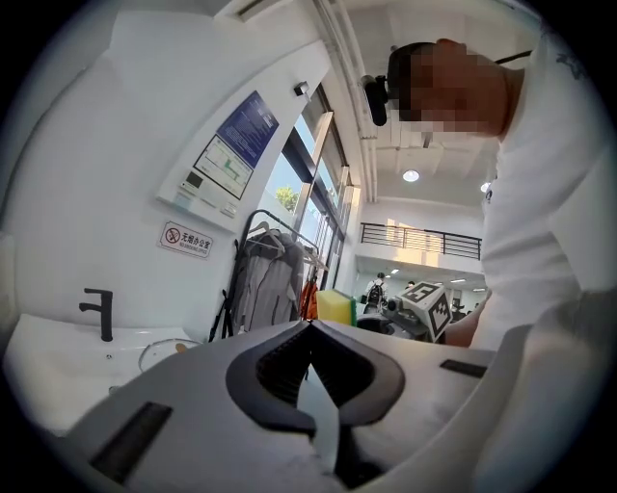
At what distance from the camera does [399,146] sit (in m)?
3.637

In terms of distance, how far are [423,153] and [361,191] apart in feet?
8.380

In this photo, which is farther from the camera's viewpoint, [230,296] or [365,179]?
[365,179]

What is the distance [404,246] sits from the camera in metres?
4.642

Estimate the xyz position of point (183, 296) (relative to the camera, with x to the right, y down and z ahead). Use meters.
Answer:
(-0.585, 0.229, 0.532)

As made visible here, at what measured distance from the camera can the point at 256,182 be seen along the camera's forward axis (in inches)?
33.40

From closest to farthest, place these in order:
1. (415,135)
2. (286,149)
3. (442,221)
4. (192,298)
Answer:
(192,298)
(286,149)
(415,135)
(442,221)

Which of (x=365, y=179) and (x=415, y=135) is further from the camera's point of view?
(x=365, y=179)

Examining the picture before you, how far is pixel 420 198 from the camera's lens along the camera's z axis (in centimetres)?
457.7

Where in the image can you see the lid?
(163,351)

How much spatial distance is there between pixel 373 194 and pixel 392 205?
2.915 feet

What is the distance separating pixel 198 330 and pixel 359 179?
18.679 feet

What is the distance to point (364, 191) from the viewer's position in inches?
212.28

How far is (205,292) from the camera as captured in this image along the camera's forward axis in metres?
0.638

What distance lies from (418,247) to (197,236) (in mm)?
5803

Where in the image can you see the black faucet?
(106,316)

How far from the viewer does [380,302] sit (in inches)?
113.85

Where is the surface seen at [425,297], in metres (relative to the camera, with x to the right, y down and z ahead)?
(0.194, 0.084, 0.197)

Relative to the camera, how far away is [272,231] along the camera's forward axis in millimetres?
972
